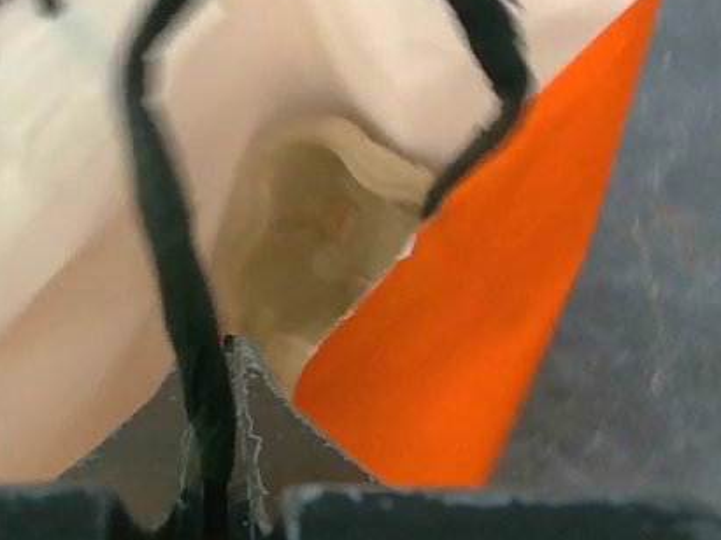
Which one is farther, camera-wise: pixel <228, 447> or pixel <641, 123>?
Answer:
pixel <641, 123>
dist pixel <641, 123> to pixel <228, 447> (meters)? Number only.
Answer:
0.378
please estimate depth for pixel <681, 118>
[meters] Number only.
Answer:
0.417
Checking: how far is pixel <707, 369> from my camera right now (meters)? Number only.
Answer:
0.377
